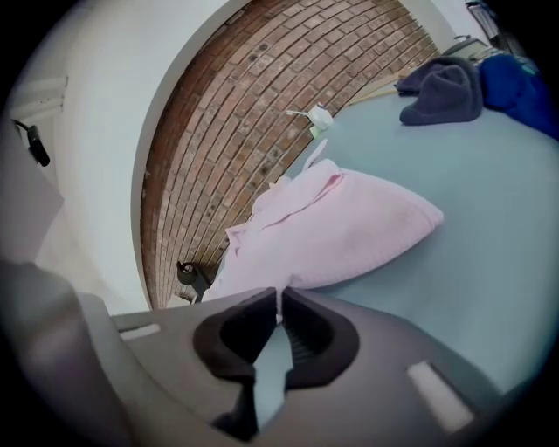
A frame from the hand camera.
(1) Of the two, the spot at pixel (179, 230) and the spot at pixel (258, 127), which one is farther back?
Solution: That would be the spot at pixel (179, 230).
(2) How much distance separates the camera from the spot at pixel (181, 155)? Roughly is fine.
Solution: 534 millimeters, roughly.
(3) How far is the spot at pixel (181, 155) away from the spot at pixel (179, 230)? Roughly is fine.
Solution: It comes to 503 millimeters.
